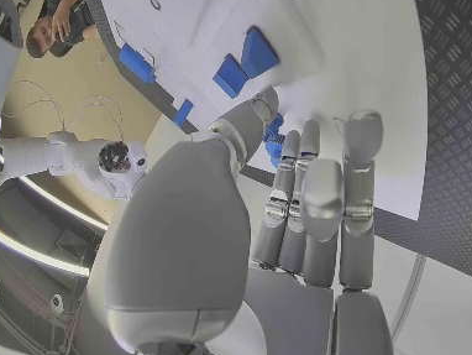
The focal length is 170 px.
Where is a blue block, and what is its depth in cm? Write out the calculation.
Pixel: (260, 56)
Endpoints: (245, 40), (266, 71)
Span in pixels = √((266 − 245)² + (71 − 40)²) = 37 px
True span ≈ 1.8 cm
Depth = focal length × true span / span in pixels = 170 × 1.8 / 37 = 8.3 cm
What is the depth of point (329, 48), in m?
0.072
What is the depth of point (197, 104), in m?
0.237
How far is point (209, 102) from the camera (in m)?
0.224
